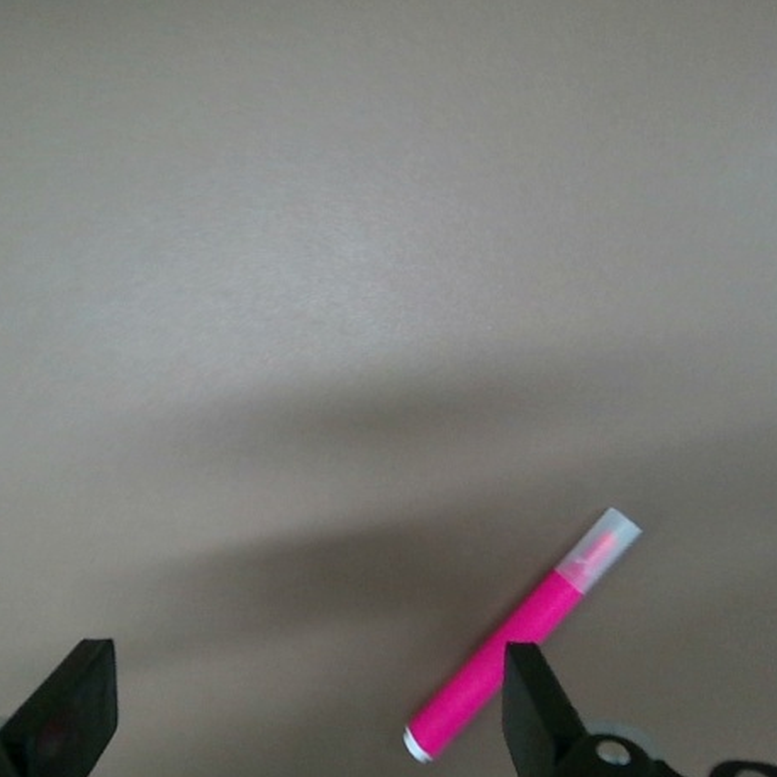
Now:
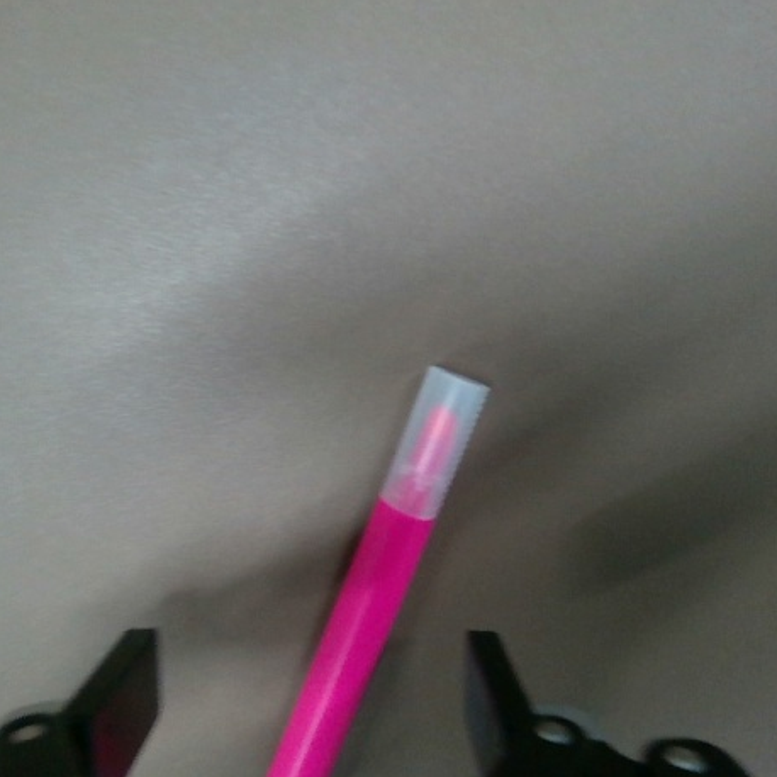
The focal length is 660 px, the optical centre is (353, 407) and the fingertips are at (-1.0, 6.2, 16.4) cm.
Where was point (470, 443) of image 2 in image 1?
[621, 558]
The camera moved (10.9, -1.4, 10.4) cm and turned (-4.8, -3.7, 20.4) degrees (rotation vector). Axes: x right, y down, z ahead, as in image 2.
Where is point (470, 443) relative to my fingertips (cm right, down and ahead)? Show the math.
Same point in image 1: (621, 558)
Lens distortion: small
Without the rotation = (621, 558) rotated by (4.8, 3.7, -20.4) degrees = (696, 394)
Parallax in x = 696 - 470 = 226 px
Pixels from centre = 696 - 353 = 343 px
Depth = (focal length * move right - pixels from centre * move ahead) / parallax = (660 * 10.9 - 343 * 10.4) / 226 = (7194 - 3567.2) / 226 = 3626.8 / 226 = 16.0 cm
Right of the camera = (x - centre x) * depth / focal length = (470 - 353) * 16.0 / 660 = 2.8 cm
Down from the camera = (y - centre y) * depth / focal length = (443 - 407) * 16.0 / 660 = 0.9 cm
From the fingertips = (right, down, depth) - fingertips = (2.8, 0.9, 16.0) - (-1.0, 6.2, 16.4) = (3.8, -5.3, -0.4) cm
Between the fingers? no
